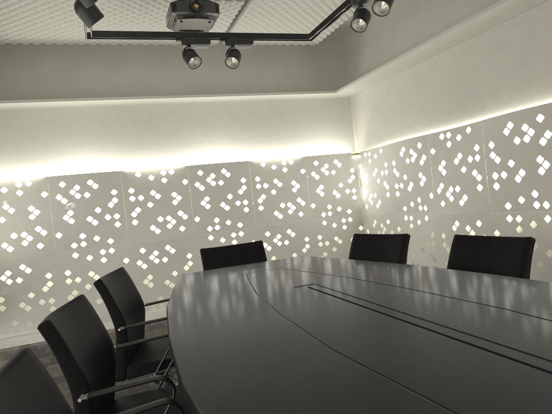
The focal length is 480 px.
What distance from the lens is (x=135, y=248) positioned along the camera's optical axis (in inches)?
168

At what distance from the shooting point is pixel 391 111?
4.50 metres

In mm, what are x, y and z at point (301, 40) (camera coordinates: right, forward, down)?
(170, 3246, -1129)

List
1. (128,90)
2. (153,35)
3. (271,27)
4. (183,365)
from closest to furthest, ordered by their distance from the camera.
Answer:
(183,365)
(153,35)
(271,27)
(128,90)

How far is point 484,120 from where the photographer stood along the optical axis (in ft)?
10.9

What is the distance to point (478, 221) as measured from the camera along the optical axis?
11.8ft

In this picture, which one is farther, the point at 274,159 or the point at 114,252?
the point at 274,159

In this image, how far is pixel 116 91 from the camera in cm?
439

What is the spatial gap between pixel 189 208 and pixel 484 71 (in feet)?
8.85

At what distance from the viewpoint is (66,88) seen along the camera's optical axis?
13.9 feet

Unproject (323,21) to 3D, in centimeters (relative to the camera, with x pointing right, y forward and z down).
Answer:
(30, 302, -117)

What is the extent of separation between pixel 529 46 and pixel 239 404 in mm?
3039

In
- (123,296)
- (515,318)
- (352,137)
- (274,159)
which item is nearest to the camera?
(515,318)

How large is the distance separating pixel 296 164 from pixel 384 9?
2.51m

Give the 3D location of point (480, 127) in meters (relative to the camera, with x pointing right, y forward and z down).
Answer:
(1.44, 3.38, -0.56)

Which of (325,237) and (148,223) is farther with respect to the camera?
(325,237)

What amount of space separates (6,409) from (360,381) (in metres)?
0.62

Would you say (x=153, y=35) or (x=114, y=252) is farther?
(x=114, y=252)

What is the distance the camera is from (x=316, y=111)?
505 cm

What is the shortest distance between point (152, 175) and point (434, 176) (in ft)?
8.09

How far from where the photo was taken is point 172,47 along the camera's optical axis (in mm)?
4566

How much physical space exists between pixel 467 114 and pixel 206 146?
2.37m

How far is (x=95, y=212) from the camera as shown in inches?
164
